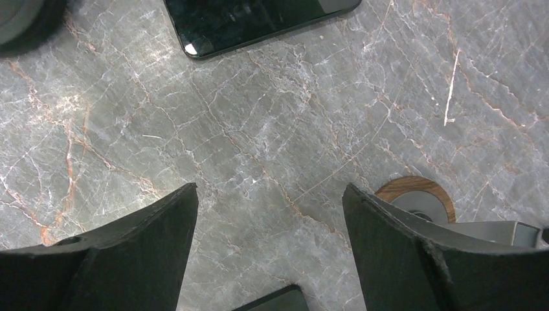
Tell me which way, left or right, the TCP should go for the slim black phone at [220, 25].
1: right
2: left
=> 2: left
Report the depth value at the slim black phone at [220, 25].
1: 20.5 centimetres
2: 38.7 centimetres
=> 1: 20.5 centimetres
